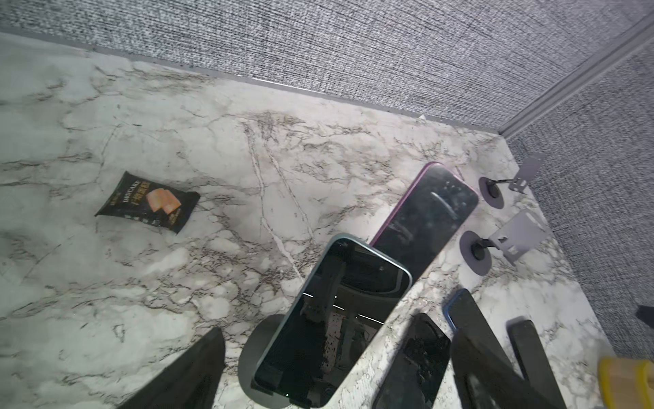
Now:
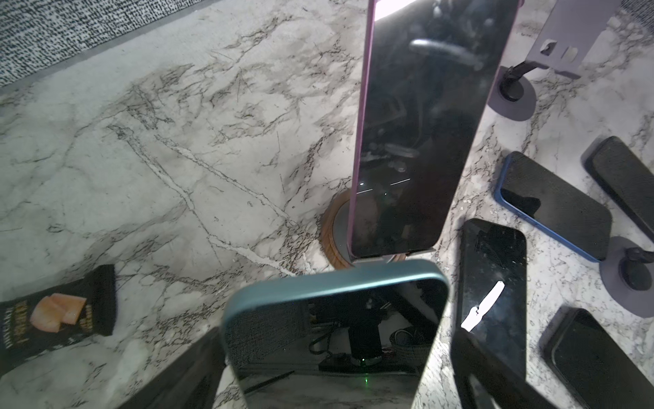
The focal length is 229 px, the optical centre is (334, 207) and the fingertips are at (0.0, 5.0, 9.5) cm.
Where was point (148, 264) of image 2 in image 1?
[218, 209]
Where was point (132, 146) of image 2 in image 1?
[249, 141]
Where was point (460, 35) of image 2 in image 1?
[451, 201]
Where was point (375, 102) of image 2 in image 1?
[405, 204]
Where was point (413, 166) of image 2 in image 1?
[408, 245]
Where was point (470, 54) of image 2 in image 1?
[453, 211]
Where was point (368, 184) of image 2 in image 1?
[382, 245]
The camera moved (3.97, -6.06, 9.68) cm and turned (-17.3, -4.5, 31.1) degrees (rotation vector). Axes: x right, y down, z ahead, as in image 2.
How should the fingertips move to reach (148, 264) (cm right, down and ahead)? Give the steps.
In image 1: (218, 209)
Lens distortion: small
Corrected for the turn = (218, 209) rotated by (17.3, 4.5, -31.1) degrees = (238, 197)
Shift in x = 238 - 148 = 90 px
Pixels from centre = 238 - 334 = -96 px
Depth = (focal length × move right - pixels from centre × move ahead) / shift = (229 × 3.97 - (-96) × 9.68) / 90 = (909.13 - (-929.28)) / 90 = 1838.41 / 90 = 20.4 cm
Right of the camera ≈ -16.6 cm
Down from the camera ≈ 4.8 cm
Offset = (right, down, depth) - fingertips = (-16.6, 4.8, 20.4) - (0.0, 5.0, 9.5) = (-16.6, -0.2, 10.9) cm
Between the fingers? no
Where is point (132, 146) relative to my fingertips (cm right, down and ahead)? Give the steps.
In image 1: (249, 141)
Lens distortion: small
Corrected for the turn = (249, 141) rotated by (17.3, 4.5, -31.1) degrees = (218, 120)
Shift in x = 218 - 132 = 86 px
Pixels from centre = 218 - 334 = -116 px
Depth = (focal length × move right - pixels from centre × move ahead) / shift = (229 × 3.97 - (-116) × 9.68) / 86 = (909.13 - (-1122.88)) / 86 = 2032.01 / 86 = 23.6 cm
Right of the camera ≈ -20.9 cm
Down from the camera ≈ -5.9 cm
Offset = (right, down, depth) - fingertips = (-20.9, -5.9, 23.6) - (0.0, 5.0, 9.5) = (-20.9, -10.9, 14.1) cm
Between the fingers? no
